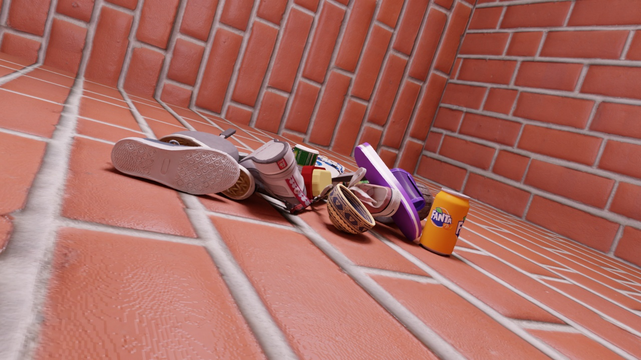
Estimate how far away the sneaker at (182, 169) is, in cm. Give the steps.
Edge pixels: (110, 157), (239, 175)
Actual span across the view ≈ 24.5 cm
Apparent span = √((239 - 110)² + (175 - 157)²) = 130 px
Focal length ≈ 460 px
Depth = focal length · actual span / apparent span = 460 · 24.5 / 130 = 86.7 cm
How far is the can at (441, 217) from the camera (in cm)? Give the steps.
Edge pixels: (456, 191), (433, 252)
Actual span across the view ≈ 15.0 cm
Apparent span = √((456 - 433)² + (252 - 191)²) = 65 px
Depth = focal length · actual span / apparent span = 460 · 15.0 / 65 = 106.2 cm
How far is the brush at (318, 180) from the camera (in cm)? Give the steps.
Edge pixels: (312, 165), (312, 199)
Actual span across the view ≈ 8.6 cm
Apparent span = 199 - 165 = 34 px
Depth = focal length · actual span / apparent span = 460 · 8.6 / 34 = 116.4 cm
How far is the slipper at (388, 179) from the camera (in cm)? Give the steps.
Edge pixels: (360, 144), (419, 236)
Actual span across the view ≈ 26.3 cm
Apparent span = √((419 - 360)² + (236 - 144)²) = 109 px
Depth = focal length · actual span / apparent span = 460 · 26.3 / 109 = 111.0 cm
